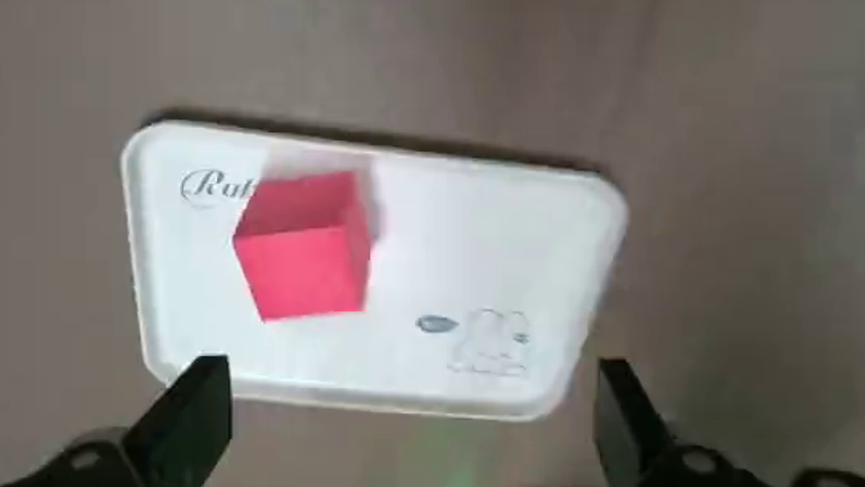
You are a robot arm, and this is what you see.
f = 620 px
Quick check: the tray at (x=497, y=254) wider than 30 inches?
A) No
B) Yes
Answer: A
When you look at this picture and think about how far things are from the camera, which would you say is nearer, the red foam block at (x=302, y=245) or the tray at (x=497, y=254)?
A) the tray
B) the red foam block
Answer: B
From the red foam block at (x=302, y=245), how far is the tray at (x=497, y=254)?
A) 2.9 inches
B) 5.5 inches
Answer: B
